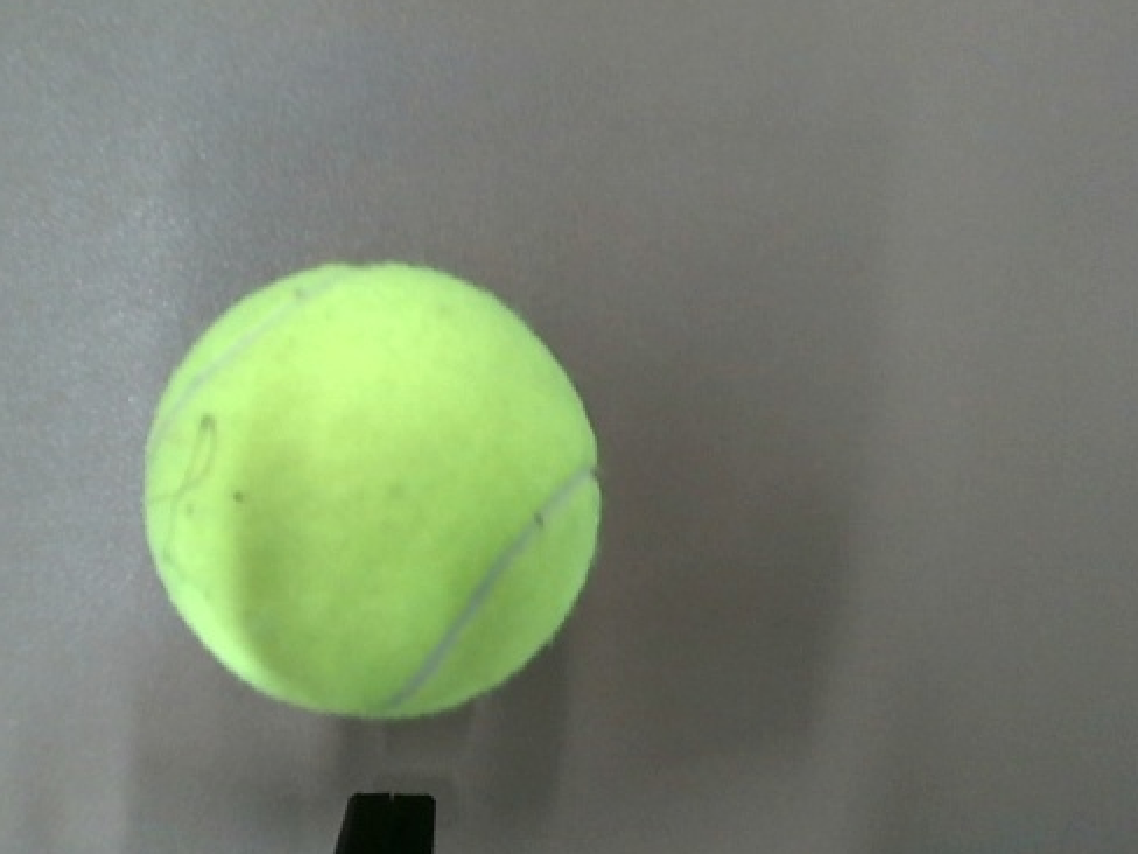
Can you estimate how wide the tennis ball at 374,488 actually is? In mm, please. 59 millimeters
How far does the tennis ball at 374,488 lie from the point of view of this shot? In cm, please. 10.7 centimeters
